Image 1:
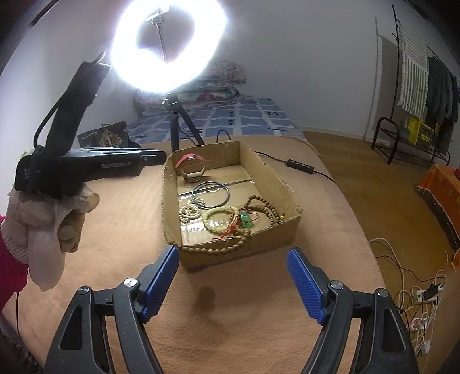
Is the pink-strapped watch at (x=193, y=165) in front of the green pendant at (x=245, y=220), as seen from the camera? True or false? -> False.
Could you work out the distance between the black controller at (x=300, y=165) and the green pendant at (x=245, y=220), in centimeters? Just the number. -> 23.0
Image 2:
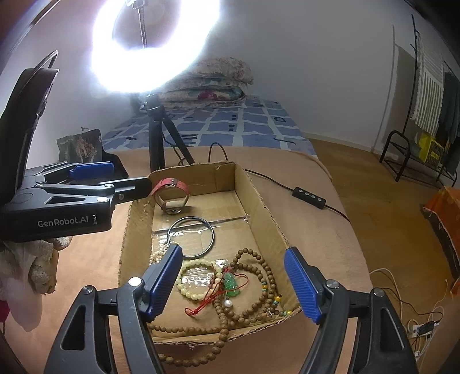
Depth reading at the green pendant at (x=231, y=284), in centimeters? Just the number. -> 18.8
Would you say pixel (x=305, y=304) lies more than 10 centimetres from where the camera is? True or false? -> False.
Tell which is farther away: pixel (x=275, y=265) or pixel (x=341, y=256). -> pixel (x=341, y=256)
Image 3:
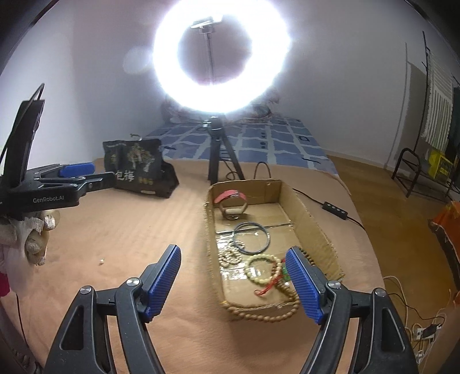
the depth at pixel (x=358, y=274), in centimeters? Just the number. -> 24.6
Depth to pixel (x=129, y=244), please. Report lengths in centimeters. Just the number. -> 30.6
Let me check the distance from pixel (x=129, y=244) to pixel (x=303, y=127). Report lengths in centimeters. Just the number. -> 123.0
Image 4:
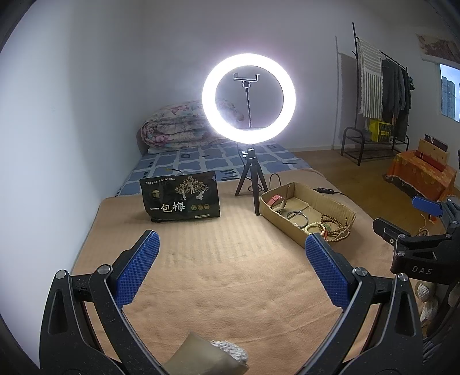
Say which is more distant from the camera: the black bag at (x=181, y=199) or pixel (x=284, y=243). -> black bag at (x=181, y=199)
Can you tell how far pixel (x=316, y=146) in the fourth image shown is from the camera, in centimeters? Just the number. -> 204.1
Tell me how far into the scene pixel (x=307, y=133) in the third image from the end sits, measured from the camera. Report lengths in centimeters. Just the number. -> 146.9
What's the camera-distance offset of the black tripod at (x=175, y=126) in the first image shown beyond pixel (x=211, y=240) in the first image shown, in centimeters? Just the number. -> 11.5
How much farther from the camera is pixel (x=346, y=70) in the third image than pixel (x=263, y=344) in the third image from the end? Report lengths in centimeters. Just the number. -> 84.2
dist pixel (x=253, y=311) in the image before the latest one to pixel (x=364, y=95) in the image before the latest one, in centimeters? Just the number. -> 187.1
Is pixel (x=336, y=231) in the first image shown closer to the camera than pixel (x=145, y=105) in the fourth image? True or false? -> True.
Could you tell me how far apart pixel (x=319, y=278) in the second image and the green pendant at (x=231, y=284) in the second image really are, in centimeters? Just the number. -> 13.3
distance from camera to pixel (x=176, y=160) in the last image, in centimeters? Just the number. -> 104.4
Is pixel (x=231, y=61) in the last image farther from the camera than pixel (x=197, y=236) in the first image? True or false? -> True.
